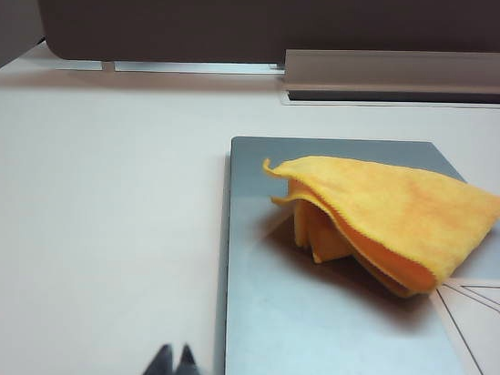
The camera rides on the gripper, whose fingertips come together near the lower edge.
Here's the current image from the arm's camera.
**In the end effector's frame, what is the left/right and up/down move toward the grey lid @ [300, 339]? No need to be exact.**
Right 6 cm; down 11 cm.

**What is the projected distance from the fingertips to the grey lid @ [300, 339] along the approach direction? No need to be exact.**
~11 cm.

